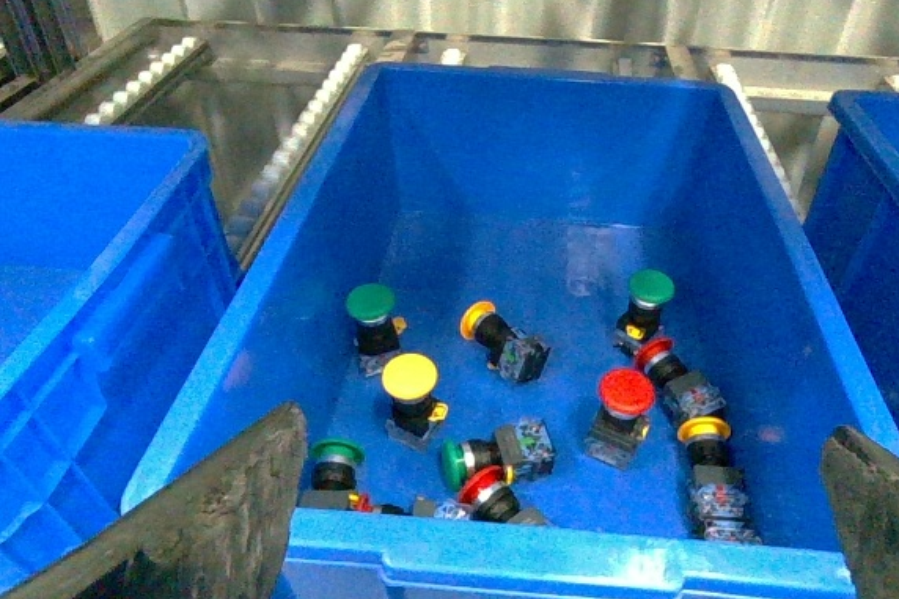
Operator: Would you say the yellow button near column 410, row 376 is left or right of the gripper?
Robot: left
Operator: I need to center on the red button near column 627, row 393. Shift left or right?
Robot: right
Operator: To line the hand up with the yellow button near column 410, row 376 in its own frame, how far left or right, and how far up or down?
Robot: left 7.3 centimeters, down 20.6 centimeters
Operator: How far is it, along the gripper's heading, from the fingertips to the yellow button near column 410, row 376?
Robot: 28.1 centimeters
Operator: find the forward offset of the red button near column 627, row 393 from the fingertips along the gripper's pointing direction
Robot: 26.8 centimeters
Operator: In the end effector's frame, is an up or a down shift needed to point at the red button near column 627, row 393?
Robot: down
